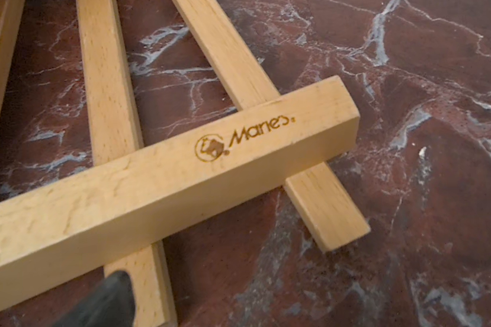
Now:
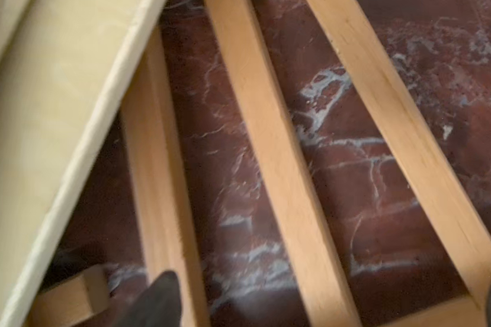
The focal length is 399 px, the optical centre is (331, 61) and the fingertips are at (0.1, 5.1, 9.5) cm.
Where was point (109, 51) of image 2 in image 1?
out of view
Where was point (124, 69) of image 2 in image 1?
out of view
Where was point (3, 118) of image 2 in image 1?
out of view
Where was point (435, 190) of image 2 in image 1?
[233, 61]
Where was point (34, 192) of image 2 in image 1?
out of view
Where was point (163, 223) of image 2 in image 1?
out of view
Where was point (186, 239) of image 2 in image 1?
out of view
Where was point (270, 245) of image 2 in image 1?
[76, 154]
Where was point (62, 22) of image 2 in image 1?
out of view
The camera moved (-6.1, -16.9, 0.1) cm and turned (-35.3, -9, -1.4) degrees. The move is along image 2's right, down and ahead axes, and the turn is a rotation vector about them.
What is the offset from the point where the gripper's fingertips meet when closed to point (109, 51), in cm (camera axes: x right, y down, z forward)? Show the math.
Same point in image 1: out of view, so can't triangulate
Estimated depth ≈ 13.9 cm
Right of the camera = (x - centre x) * depth / focal length = (109 - 331) * 13.9 / 399 = -7.7 cm
Down from the camera = (y - centre y) * depth / focal length = (51 - 61) * 13.9 / 399 = -0.3 cm
Offset = (right, down, depth) - fingertips = (-7.7, -0.3, 13.9) - (0.1, 5.1, 9.5) = (-7.8, -5.4, 4.4) cm
If I closed now, would that point be between the fingertips? no
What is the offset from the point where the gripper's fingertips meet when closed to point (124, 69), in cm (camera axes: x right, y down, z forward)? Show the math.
Same point in image 1: out of view, so can't triangulate
Estimated depth ≈ 14.0 cm
Right of the camera = (x - centre x) * depth / focal length = (124 - 331) * 14.0 / 399 = -7.3 cm
Down from the camera = (y - centre y) * depth / focal length = (69 - 61) * 14.0 / 399 = 0.3 cm
Offset = (right, down, depth) - fingertips = (-7.3, 0.3, 14.0) - (0.1, 5.1, 9.5) = (-7.4, -4.8, 4.5) cm
If I closed now, would that point be between the fingertips? no
